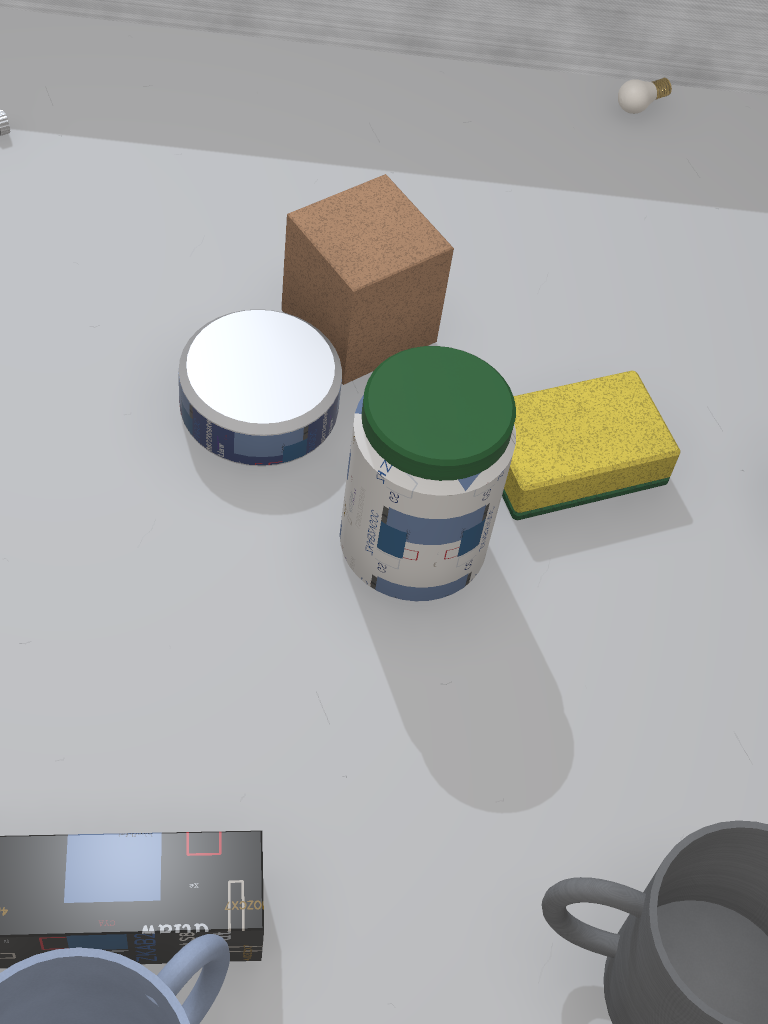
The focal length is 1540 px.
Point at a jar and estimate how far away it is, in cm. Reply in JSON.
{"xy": [426, 472], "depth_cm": 68.1}
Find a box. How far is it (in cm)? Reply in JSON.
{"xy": [366, 273], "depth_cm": 79.1}
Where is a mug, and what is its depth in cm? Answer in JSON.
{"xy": [692, 927], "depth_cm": 68.2}
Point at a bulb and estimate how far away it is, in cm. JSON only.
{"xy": [642, 94], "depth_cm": 98.1}
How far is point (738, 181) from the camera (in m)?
0.970
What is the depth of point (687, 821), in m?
0.715
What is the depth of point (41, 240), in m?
0.885
